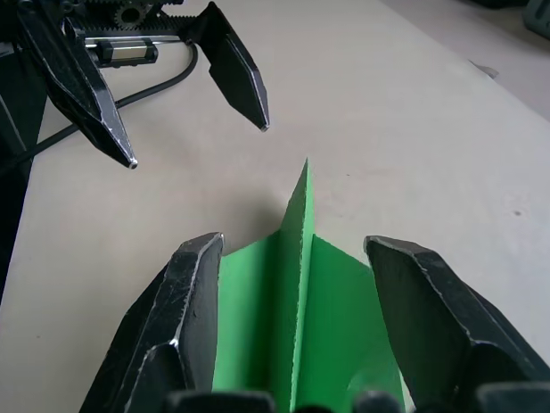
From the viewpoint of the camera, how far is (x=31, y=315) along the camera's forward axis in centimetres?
15.5

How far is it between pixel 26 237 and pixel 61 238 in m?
0.02

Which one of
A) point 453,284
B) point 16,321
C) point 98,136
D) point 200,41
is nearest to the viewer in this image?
point 453,284

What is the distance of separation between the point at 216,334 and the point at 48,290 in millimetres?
120

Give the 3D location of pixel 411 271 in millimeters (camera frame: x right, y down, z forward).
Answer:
(30, 15, 78)

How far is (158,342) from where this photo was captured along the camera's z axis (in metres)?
0.06

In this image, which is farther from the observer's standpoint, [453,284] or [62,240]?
[62,240]

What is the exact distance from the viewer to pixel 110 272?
0.17 meters

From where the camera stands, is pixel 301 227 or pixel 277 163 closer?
pixel 301 227

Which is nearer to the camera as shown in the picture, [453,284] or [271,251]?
[453,284]

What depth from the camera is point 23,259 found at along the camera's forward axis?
174 mm

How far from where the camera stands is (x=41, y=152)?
227 mm

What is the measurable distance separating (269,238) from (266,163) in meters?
0.07

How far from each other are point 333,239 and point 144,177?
0.394 ft

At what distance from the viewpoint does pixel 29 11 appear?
132mm

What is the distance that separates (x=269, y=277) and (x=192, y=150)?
0.11 metres

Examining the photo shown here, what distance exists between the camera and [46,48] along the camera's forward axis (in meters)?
0.13

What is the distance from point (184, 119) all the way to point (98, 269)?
0.13m

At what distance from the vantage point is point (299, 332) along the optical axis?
5.25 inches

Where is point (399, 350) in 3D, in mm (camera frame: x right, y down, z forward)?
(29, 34, 82)

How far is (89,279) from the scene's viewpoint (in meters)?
0.17

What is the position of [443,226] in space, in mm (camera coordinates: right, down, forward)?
(95, 11, 197)

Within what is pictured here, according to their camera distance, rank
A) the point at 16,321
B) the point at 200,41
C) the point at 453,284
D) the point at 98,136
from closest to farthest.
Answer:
1. the point at 453,284
2. the point at 98,136
3. the point at 16,321
4. the point at 200,41
